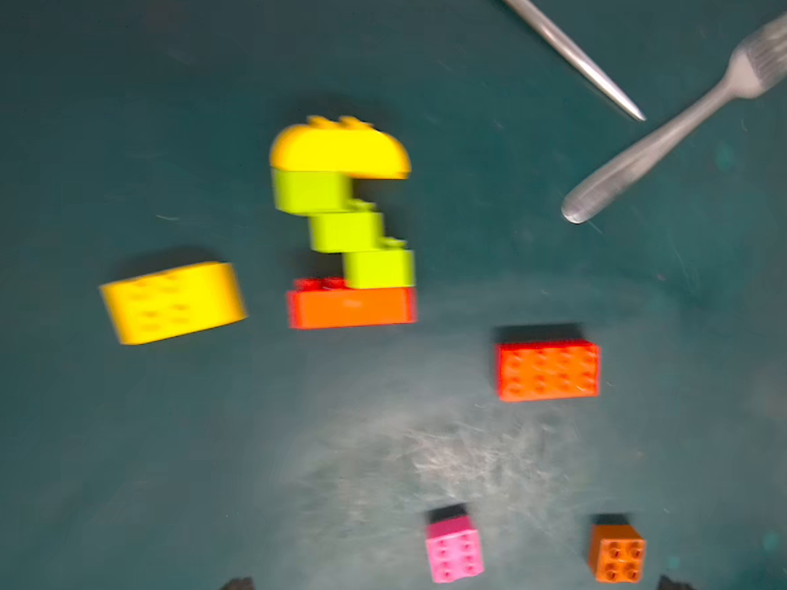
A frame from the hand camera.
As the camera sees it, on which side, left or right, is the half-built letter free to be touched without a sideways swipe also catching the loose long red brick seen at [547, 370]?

left

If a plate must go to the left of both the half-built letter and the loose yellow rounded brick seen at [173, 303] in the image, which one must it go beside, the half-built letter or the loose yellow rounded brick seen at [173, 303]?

the loose yellow rounded brick

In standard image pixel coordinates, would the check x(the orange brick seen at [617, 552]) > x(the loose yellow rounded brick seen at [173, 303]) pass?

yes

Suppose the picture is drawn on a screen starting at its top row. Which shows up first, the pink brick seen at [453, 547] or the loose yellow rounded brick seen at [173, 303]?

the loose yellow rounded brick

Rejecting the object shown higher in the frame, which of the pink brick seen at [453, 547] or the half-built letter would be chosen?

the pink brick

